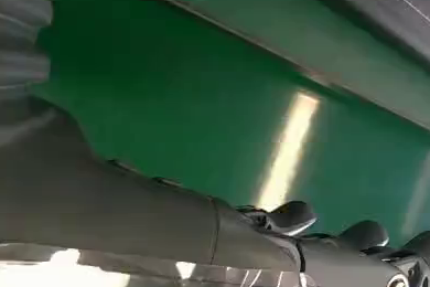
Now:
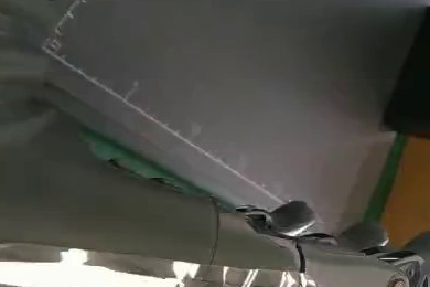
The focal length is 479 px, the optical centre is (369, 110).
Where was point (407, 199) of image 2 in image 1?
out of view
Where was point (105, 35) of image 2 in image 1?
out of view
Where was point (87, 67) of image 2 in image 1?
out of view
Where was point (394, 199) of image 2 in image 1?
out of view
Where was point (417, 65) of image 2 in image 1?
out of view
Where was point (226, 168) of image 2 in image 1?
out of view
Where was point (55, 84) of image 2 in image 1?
out of view
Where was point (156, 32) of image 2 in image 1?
out of view
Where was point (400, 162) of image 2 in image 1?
out of view
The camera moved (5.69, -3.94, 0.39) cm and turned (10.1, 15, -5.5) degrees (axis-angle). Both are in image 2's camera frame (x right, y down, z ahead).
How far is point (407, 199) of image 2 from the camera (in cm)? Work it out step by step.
In image 1: out of view, so can't triangulate
Estimated depth ≈ 62.6 cm
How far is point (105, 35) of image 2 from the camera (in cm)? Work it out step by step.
In image 1: out of view, so can't triangulate
Estimated depth ≈ 24.9 cm
